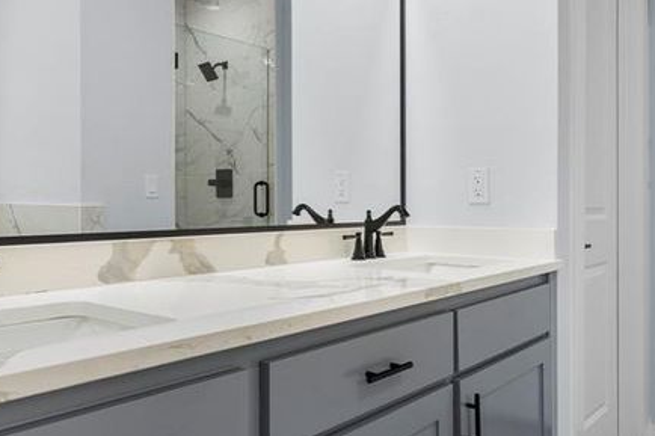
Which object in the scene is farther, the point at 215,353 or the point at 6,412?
the point at 215,353

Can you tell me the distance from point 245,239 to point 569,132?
103 centimetres

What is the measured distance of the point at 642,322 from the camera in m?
2.53

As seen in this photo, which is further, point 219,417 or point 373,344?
point 373,344

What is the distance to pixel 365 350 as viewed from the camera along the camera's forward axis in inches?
45.5

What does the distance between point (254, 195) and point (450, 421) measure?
782 mm

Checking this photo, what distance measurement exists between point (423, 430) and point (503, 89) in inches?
43.8

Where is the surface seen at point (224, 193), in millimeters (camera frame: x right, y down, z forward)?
(-263, -64, 1677)

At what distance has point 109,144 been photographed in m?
1.43

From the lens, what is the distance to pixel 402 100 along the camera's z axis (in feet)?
7.22

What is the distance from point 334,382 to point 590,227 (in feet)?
5.25

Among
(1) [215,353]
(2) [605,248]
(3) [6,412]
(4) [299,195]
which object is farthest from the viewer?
(2) [605,248]

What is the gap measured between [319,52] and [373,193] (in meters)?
0.49

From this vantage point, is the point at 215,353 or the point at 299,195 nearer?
the point at 215,353

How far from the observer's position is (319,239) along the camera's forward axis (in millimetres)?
1969

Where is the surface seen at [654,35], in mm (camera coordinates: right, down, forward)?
(1350, -754, 2543)

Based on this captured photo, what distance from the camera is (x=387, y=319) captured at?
47.9 inches

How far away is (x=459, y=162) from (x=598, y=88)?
29.9 inches

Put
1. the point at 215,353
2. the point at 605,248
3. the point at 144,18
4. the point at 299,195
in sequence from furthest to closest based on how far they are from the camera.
the point at 605,248 → the point at 299,195 → the point at 144,18 → the point at 215,353

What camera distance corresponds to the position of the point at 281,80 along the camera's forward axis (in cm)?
184

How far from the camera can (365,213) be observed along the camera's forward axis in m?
2.08

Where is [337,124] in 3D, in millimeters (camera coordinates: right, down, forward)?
(35, -298, 2024)

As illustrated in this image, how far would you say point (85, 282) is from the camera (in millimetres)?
1375
